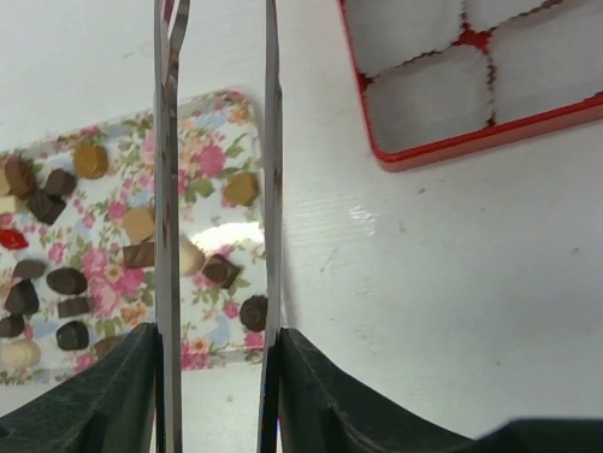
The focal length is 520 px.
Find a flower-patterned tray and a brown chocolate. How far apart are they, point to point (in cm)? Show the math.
Flower-patterned tray: at (82, 240), depth ≈ 46.6 cm
Brown chocolate: at (65, 278), depth ≈ 45.8 cm
Difference in the image plane ≈ 3.6 cm
Depth difference = 46.6 - 45.8 = 0.8 cm
Straight-line distance = sqrt(difference in the image plane^2 + depth difference^2) = sqrt(3.6^2 + 0.8^2) = 3.7 cm
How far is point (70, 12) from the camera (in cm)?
46.4
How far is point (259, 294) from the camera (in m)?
0.415
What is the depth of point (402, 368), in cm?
38.4
